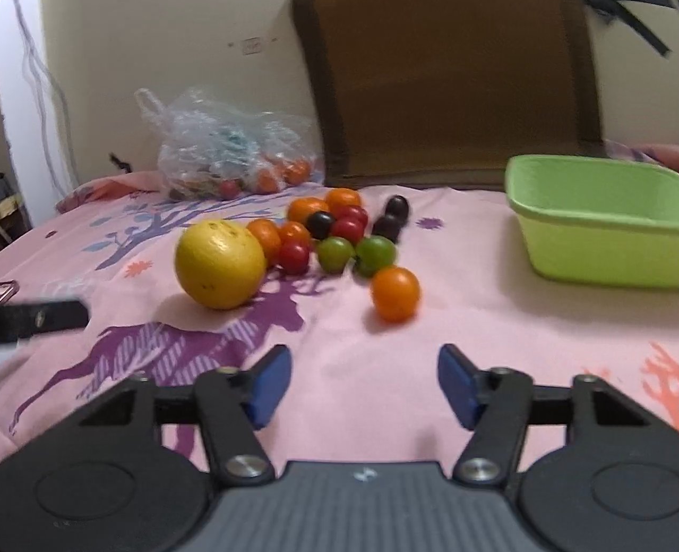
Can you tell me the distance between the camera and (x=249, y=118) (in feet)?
1.756

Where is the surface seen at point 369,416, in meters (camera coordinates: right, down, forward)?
(0.013, 0.063, 0.169)

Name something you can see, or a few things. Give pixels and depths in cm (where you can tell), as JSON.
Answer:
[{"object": "brown cushion", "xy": [452, 73], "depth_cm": 42.7}, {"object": "empty green tub", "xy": [618, 242], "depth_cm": 19.0}, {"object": "clear plastic bag", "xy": [228, 152]}, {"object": "big yellow citrus", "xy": [220, 264], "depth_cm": 23.8}]

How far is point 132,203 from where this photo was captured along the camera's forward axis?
23.08 inches

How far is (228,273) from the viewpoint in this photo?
9.45 inches

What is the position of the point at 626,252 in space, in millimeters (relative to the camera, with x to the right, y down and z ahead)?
(171, -12, 192)

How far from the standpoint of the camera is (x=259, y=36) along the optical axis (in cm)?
49.1

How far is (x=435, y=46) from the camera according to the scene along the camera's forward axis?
417 mm

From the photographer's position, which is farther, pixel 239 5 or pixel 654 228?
pixel 239 5

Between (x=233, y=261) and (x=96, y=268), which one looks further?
(x=96, y=268)

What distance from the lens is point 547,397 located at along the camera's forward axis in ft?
0.268

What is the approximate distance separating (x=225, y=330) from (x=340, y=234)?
11.5cm

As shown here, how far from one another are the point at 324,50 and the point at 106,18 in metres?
0.466

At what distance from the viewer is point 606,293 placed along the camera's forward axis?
20.9 cm

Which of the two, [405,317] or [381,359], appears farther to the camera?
[405,317]

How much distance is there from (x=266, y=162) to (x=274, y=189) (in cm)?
3.9

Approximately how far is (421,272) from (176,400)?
0.211 metres

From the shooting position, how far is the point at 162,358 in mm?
222
